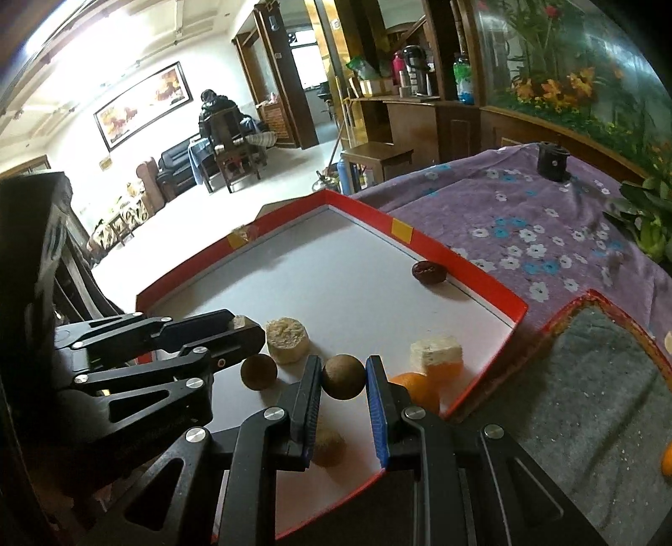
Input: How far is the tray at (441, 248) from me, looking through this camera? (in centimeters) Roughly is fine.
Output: 20cm
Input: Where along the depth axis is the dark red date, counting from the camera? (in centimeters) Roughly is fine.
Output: 20cm
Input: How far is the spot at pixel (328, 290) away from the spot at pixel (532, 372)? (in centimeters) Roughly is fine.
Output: 17cm
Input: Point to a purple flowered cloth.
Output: (525, 218)
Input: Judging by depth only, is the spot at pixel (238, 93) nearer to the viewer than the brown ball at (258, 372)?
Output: No
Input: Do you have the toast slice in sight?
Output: No
